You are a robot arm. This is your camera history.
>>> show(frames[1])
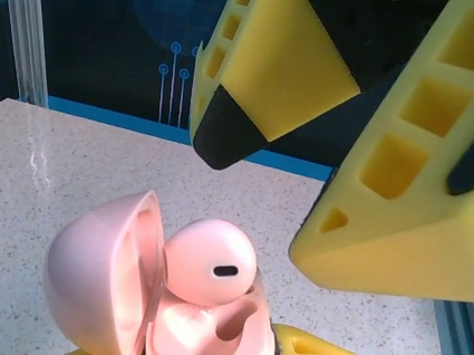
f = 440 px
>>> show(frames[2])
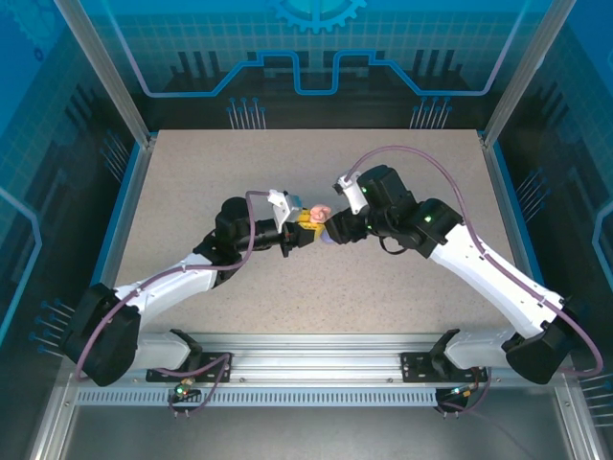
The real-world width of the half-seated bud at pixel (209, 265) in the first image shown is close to 0.6in.
